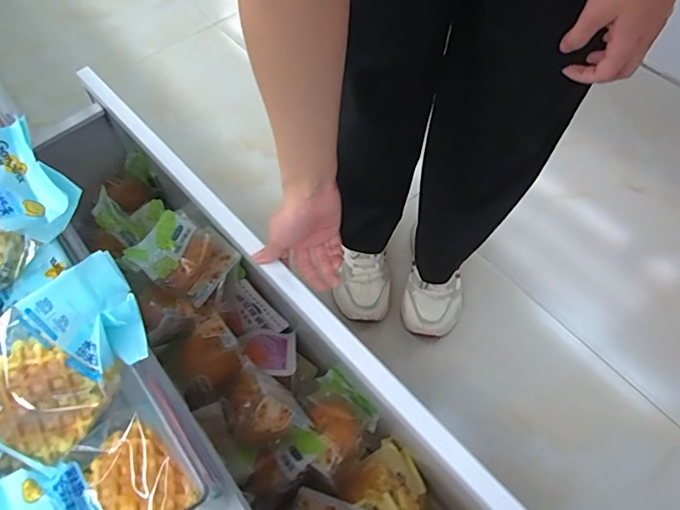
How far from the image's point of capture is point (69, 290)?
0.320 metres

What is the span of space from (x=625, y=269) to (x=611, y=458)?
0.389m

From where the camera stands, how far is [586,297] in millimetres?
969

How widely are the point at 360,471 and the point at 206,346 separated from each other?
0.247 metres

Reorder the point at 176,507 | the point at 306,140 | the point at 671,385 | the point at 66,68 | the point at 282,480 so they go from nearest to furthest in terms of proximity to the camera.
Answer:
the point at 176,507 < the point at 306,140 < the point at 282,480 < the point at 671,385 < the point at 66,68

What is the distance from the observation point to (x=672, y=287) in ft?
3.030

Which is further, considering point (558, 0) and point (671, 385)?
point (671, 385)

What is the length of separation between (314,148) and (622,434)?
27.48 inches

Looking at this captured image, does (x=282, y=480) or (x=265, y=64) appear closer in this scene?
(x=265, y=64)

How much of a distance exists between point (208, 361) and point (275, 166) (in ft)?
1.815

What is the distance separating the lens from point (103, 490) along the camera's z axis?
316mm

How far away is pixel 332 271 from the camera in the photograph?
0.525 m

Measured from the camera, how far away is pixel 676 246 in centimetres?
94.7

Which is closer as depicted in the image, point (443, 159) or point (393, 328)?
point (443, 159)

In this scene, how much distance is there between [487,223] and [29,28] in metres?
1.254

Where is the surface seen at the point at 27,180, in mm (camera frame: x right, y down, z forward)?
(-250, -60, 362)

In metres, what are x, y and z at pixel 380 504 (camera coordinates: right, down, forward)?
(0.043, 0.278, 0.536)

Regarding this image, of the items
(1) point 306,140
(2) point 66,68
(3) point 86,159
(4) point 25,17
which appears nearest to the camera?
(1) point 306,140

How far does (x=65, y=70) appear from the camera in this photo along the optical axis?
3.685ft

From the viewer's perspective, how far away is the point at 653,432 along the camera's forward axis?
786 millimetres

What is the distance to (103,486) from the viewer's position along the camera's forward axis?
0.317m

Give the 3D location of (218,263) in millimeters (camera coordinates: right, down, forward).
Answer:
(-161, 11, 618)

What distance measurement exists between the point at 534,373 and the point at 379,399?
441 millimetres
